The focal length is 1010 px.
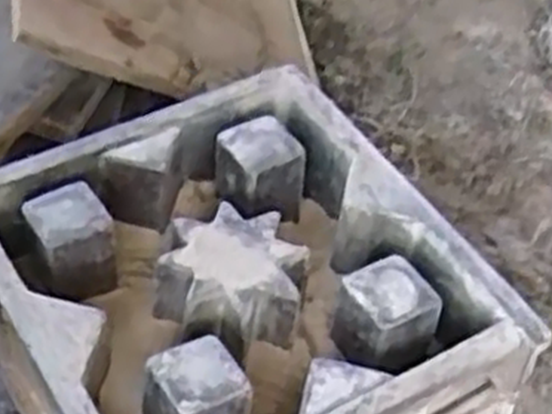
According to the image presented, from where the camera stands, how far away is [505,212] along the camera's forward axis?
29.83 inches

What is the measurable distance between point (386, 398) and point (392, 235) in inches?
4.40

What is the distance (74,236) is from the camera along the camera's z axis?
515 millimetres

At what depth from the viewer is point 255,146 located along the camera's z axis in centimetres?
57.2

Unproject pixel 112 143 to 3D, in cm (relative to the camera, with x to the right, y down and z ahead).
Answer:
(-9.2, -3.6, 56.0)

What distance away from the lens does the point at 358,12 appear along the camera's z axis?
2.978 ft

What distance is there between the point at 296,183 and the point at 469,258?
11.4cm

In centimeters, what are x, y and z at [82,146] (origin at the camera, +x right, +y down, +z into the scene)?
(-10.8, -3.4, 55.5)

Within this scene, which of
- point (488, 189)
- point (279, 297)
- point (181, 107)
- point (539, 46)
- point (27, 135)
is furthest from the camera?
point (539, 46)

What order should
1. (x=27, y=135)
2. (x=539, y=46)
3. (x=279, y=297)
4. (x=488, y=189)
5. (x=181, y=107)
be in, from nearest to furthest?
(x=279, y=297) < (x=181, y=107) < (x=27, y=135) < (x=488, y=189) < (x=539, y=46)

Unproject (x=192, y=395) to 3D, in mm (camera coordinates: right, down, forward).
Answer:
(-38, 86, 458)

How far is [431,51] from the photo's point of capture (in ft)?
2.798

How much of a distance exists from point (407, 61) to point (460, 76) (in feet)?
0.174

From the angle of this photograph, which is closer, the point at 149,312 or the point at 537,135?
the point at 149,312

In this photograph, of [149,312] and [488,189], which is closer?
[149,312]

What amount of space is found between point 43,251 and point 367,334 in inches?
6.84

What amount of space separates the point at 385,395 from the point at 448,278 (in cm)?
9.5

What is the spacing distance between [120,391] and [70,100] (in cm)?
26.9

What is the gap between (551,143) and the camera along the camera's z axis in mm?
808

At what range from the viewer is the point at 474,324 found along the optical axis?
52.7 cm

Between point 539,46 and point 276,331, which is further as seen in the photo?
point 539,46

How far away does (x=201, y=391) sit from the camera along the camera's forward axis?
1.514 feet

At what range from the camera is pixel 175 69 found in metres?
0.710
